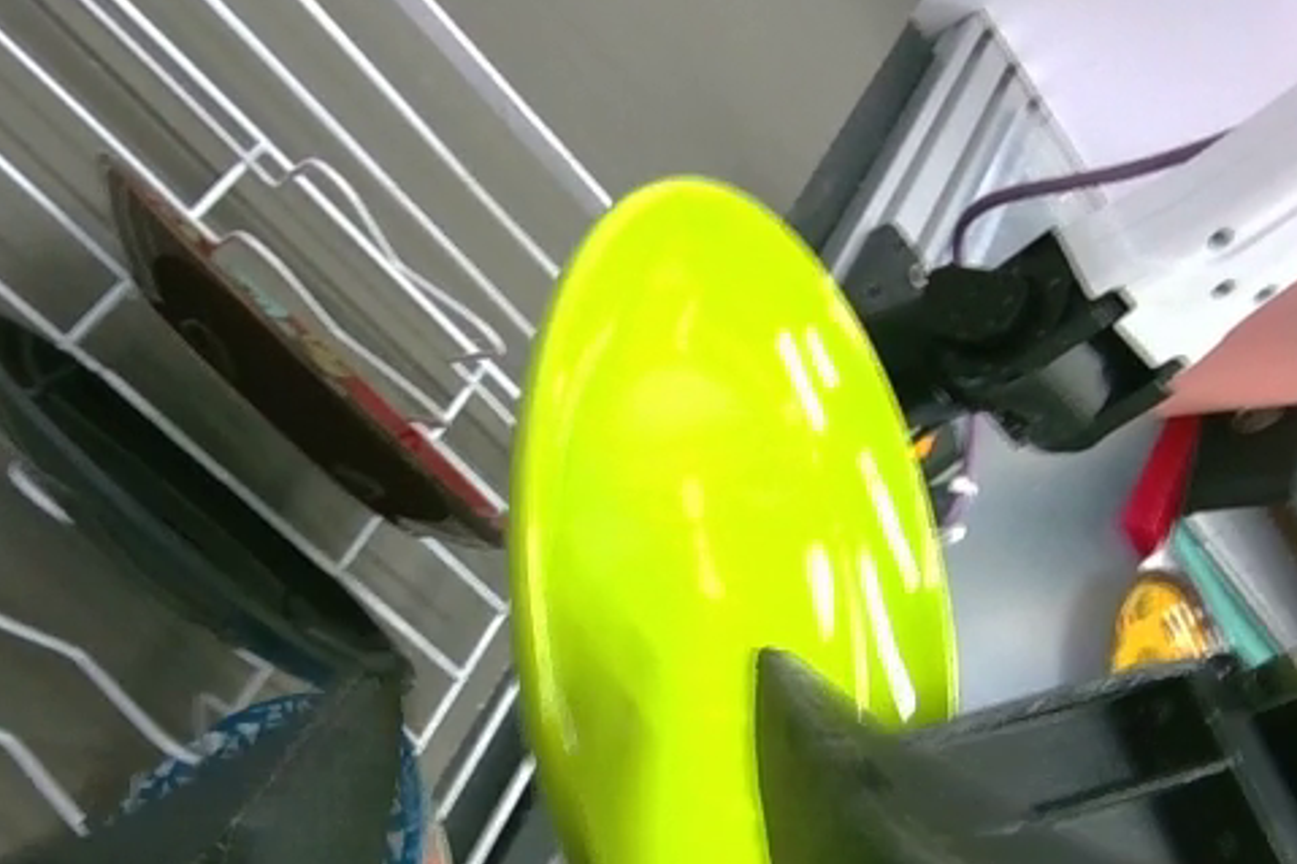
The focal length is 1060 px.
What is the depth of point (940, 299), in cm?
47.1
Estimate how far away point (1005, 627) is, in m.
0.63
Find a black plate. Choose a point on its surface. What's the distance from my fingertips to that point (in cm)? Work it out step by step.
Where the fingertips would meet: at (573, 677), depth ≈ 14.9 cm
Black plate: at (134, 491), depth ≈ 23.8 cm
Ahead = object depth - fingertip depth = 23.8 - 14.9 = 8.9 cm
Right of the fingertips ≈ -9.8 cm
Down from the fingertips ≈ -3.0 cm
Distance = √(ahead² + right² + down²) = √(8.9² + (-9.8)² + (-3.0)²) = 13.6 cm
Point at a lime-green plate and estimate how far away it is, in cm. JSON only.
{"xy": [718, 491], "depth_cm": 20.4}
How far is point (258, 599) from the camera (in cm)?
25.5
